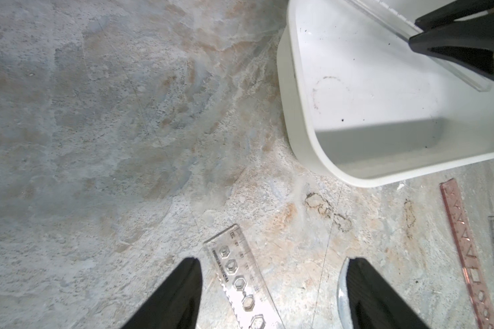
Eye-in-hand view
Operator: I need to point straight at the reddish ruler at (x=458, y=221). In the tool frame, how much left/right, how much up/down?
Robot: Right: 8.9 inches and down: 4.5 inches.
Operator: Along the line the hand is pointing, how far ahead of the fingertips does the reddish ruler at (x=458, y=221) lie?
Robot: 5.5 inches.
